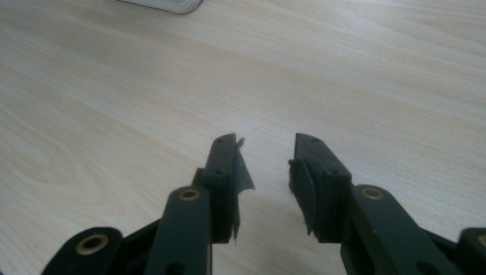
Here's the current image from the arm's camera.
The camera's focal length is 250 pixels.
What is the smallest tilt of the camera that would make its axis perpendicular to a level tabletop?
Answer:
25 deg
